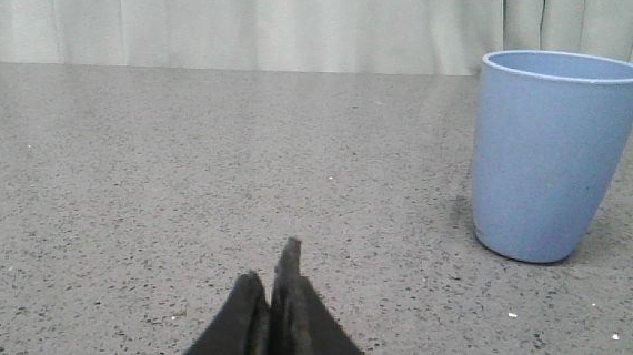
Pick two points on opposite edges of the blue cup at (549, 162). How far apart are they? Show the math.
Physical size ≈ 12.2 cm
Edges: (539, 262), (561, 52)
Apparent size = √((561 − 539)² + (262 − 52)²) = 211 px
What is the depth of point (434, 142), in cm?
50.0
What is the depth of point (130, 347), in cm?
23.4
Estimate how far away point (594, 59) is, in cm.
30.7
